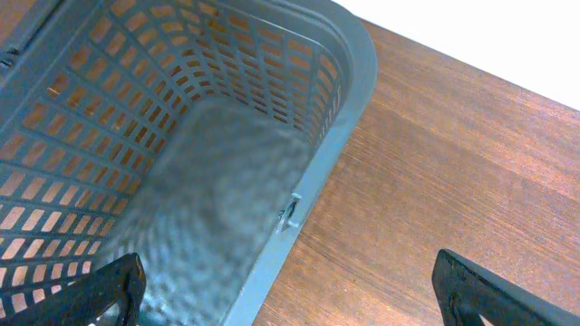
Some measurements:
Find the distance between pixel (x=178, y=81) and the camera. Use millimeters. Roughly 447 mm.
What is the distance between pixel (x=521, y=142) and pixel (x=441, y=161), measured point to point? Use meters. Roughly 0.134 m.
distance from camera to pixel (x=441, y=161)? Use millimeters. Roughly 481 mm.
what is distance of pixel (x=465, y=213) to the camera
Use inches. Roughly 18.0 in.
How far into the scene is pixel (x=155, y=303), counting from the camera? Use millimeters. Roughly 432 mm.
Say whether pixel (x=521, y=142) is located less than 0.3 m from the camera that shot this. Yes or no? No.
